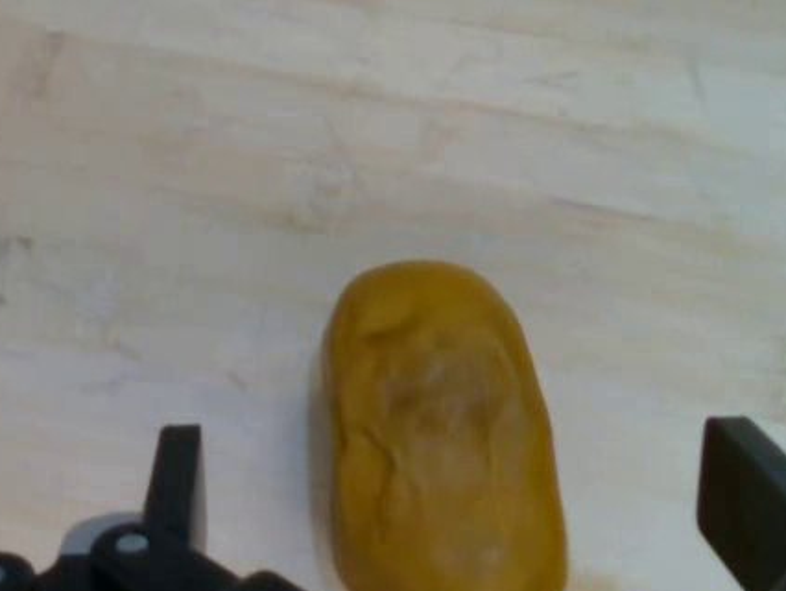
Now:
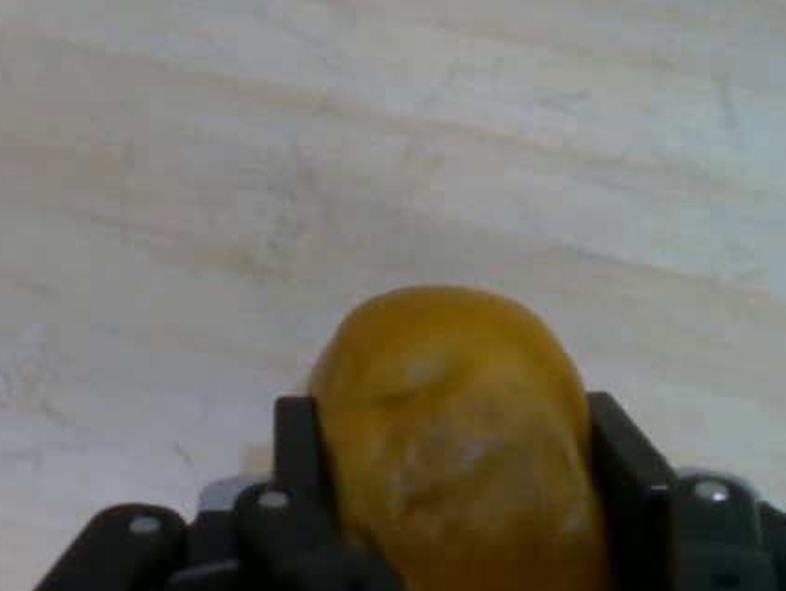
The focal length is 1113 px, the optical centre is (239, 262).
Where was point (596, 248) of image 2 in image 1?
[587, 199]
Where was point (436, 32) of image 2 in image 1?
[446, 27]
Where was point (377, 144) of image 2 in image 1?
[398, 120]
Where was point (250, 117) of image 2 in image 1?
[289, 102]
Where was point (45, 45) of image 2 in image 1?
[117, 49]
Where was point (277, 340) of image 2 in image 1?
[316, 285]
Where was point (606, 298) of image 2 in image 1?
[596, 240]
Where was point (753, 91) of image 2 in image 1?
[717, 66]
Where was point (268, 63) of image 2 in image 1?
[304, 58]
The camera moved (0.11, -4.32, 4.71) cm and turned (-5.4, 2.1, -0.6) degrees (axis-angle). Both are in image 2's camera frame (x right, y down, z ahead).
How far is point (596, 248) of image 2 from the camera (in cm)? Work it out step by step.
Same point in image 1: (587, 199)
Lens distortion: small
Corrected for the turn = (587, 199) rotated by (5.4, -2.1, 0.6) degrees = (547, 98)
Shift in y = 98 - 248 = -150 px
Pixels from centre = 98 - 262 = -164 px
Depth = (focal length · move down - pixels from centre · move ahead) / shift = (1113 · (-4.32) - (-164) · 4.71) / (-150) = (-4808.16 - (-772.44)) / (-150) = -4035.72 / (-150) = 26.9 cm
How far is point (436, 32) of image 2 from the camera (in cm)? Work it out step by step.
Same point in image 1: (446, 27)
Lens distortion: small
Corrected for the turn = (446, 27) rotated by (5.4, -2.1, 0.6) degrees = (412, -81)
Shift in y = -81 - 32 = -113 px
Pixels from centre = -81 - 262 = -343 px
Depth = (focal length · move down - pixels from centre · move ahead) / shift = (1113 · (-4.32) - (-343) · 4.71) / (-113) = (-4808.16 - (-1615.53)) / (-113) = -3192.63 / (-113) = 28.3 cm
